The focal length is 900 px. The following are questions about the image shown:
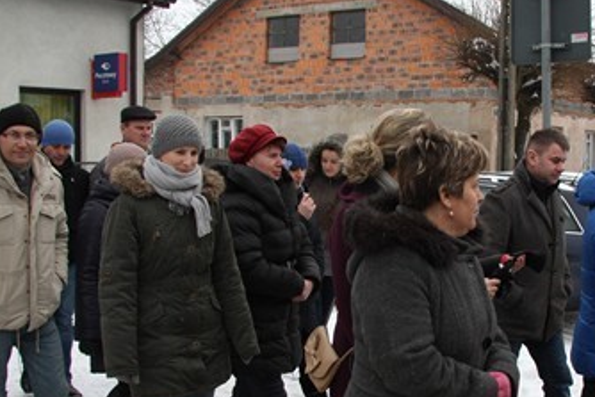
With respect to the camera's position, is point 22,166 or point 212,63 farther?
point 212,63

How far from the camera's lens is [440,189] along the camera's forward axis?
269cm

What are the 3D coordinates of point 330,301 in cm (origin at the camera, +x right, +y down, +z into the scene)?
(24, 76, 661)

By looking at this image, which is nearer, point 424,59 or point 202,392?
point 202,392

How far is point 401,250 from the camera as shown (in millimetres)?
2607

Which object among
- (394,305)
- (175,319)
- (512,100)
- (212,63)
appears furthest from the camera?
(212,63)

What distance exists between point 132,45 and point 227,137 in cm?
1163

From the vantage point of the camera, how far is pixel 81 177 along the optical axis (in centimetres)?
640

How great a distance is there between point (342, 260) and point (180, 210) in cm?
80

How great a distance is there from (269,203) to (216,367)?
0.85 meters

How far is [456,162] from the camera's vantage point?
268 cm

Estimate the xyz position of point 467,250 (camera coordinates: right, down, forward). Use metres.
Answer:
(0.53, 0.16, 2.77)

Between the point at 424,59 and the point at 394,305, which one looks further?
the point at 424,59

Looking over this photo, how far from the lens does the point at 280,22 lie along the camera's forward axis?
84.0ft

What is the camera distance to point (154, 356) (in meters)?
3.83

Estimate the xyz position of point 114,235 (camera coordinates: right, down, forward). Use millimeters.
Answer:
(-762, 159, 3849)

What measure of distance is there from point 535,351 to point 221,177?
1.99 metres

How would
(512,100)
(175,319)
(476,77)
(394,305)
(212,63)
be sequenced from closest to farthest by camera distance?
(394,305) < (175,319) < (512,100) < (476,77) < (212,63)

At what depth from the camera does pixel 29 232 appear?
444 cm

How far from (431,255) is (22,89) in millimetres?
12318

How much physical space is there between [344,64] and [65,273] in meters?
20.0

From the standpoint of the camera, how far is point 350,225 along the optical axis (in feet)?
8.82

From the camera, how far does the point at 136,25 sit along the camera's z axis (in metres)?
15.1
